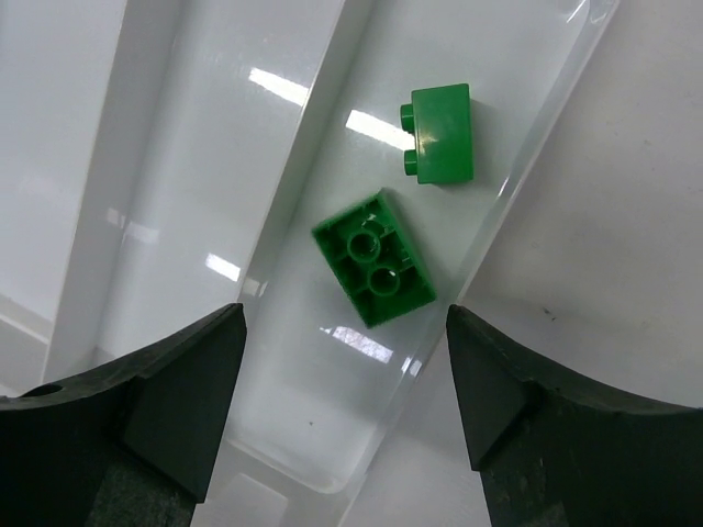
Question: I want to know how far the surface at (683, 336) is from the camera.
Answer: Looks like 17.2 centimeters.

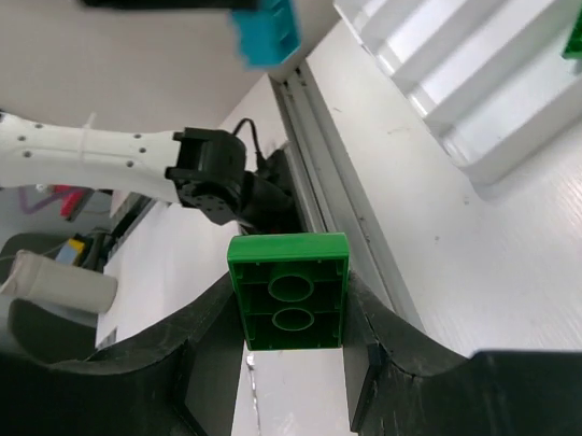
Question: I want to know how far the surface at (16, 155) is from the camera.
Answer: Looks like 42.1 centimeters.

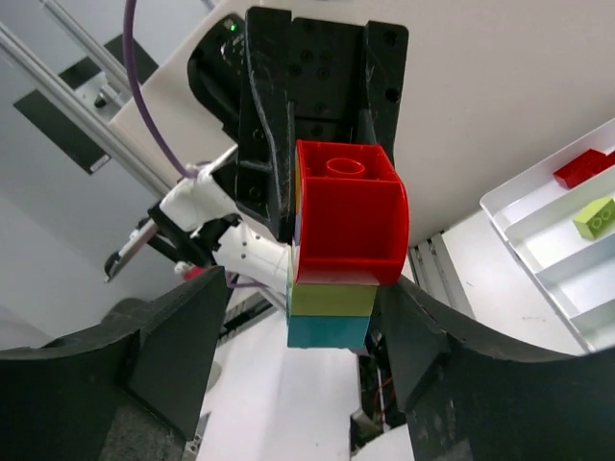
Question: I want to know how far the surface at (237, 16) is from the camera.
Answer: Looks like 26.8 centimeters.

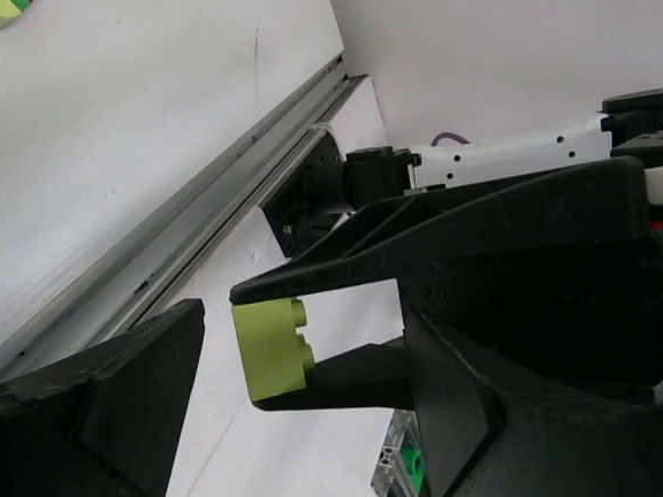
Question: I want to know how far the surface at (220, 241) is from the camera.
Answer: Looks like 44.0 centimeters.

